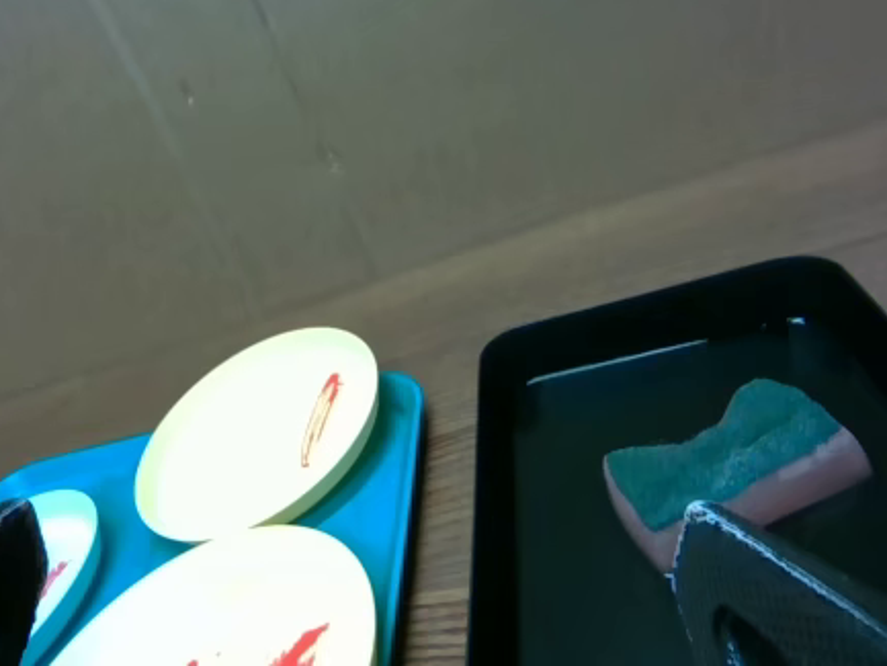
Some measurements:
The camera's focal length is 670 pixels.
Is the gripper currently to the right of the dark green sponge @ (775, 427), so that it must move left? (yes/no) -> no
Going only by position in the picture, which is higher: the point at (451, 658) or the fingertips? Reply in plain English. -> In the picture, the fingertips appear higher than the point at (451, 658).
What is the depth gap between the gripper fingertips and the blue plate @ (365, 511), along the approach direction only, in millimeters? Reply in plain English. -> Looking down the gripper's axis, the fingertips are behind the blue plate @ (365, 511) by 219 millimetres.
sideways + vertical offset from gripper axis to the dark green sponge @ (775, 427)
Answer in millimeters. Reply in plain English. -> To line the gripper up with the dark green sponge @ (775, 427) in its own frame, it should move 173 millimetres right and 93 millimetres down.
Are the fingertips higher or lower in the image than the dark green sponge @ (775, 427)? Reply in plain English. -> The fingertips are lower in the image.
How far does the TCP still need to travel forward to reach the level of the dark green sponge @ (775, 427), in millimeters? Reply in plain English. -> Along the gripper's pointing direction, the dark green sponge @ (775, 427) lies ahead of the fingertips by 156 millimetres.
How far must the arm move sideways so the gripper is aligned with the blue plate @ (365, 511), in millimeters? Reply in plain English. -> The TCP must translate sideways to align with the blue plate @ (365, 511), by 3 millimetres right.
